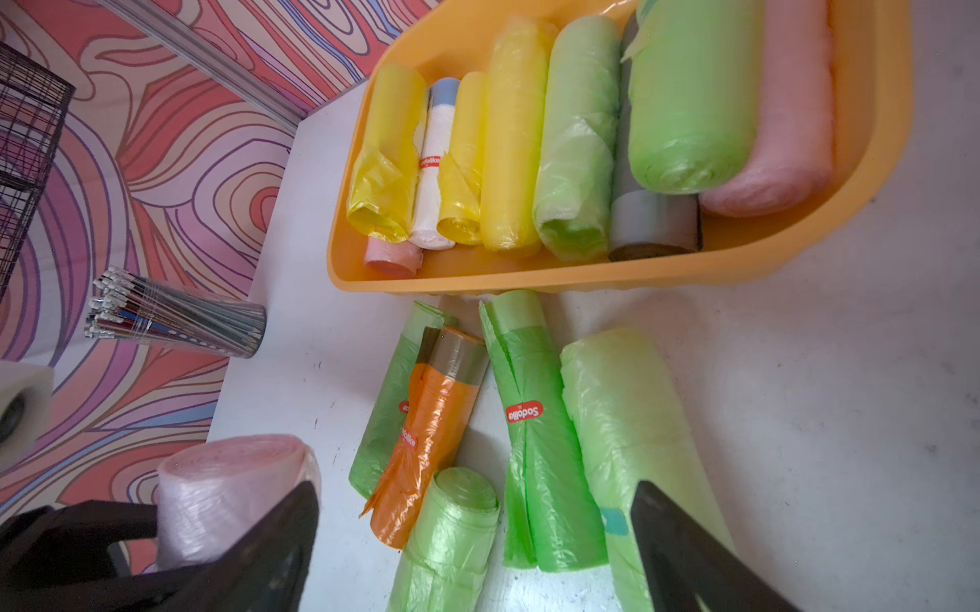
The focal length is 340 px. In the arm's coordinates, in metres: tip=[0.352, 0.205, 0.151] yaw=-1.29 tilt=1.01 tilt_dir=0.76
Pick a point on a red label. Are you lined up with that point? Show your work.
Red label: at (525, 411)
Going straight down, the gripper lands at: (591, 482)
Offset right in the picture ~ -0.036 m
Offset up in the picture ~ 0.033 m
Picture right, in the arm's axes = (cos(yaw), sin(yaw)) = (cos(-1.29), sin(-1.29)) = (0.277, -0.961)
Picture up, in the arm's axes = (-sin(yaw), cos(yaw)) = (0.961, 0.277)
Move = offset right * picture right + offset up * picture up = -0.036 * (0.277, -0.961) + 0.033 * (0.961, 0.277) = (0.022, 0.044) m
New position = tip + move = (0.352, 0.205) + (0.022, 0.044) = (0.374, 0.249) m
Distance to move = sqrt(0.022**2 + 0.044**2) = 0.049 m
Lined up (within 0.02 m)? 0.049 >= 0.02, so no
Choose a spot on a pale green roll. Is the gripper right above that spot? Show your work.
Pale green roll: at (573, 189)
Going straight down, the gripper lands at: (591, 482)
Offset right in the picture ~ 0.014 m (as if seen from straight overhead; perspective puts the point's pixel left of the landing spot)
Offset up in the picture ~ 0.144 m
Picture right, in the arm's axes = (cos(yaw), sin(yaw)) = (cos(-1.29), sin(-1.29)) = (0.277, -0.961)
Picture up, in the arm's axes = (-sin(yaw), cos(yaw)) = (0.961, 0.277)
Move = offset right * picture right + offset up * picture up = 0.014 * (0.277, -0.961) + 0.144 * (0.961, 0.277) = (0.142, 0.026) m
New position = tip + move = (0.352, 0.205) + (0.142, 0.026) = (0.494, 0.231) m
Distance to move = sqrt(0.142**2 + 0.026**2) = 0.144 m
Lined up (within 0.02 m)? 0.144 >= 0.02, so no
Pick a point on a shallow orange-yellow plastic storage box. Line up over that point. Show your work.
Shallow orange-yellow plastic storage box: at (447, 43)
Going straight down, the gripper lands at: (591, 482)
Offset right in the picture ~ -0.089 m
Offset up in the picture ~ 0.355 m
Picture right, in the arm's axes = (cos(yaw), sin(yaw)) = (cos(-1.29), sin(-1.29)) = (0.277, -0.961)
Picture up, in the arm's axes = (-sin(yaw), cos(yaw)) = (0.961, 0.277)
Move = offset right * picture right + offset up * picture up = -0.089 * (0.277, -0.961) + 0.355 * (0.961, 0.277) = (0.317, 0.184) m
New position = tip + move = (0.352, 0.205) + (0.317, 0.184) = (0.669, 0.389) m
Distance to move = sqrt(0.317**2 + 0.184**2) = 0.367 m
Lined up before moving (within 0.02 m)? 0.367 >= 0.02, so no
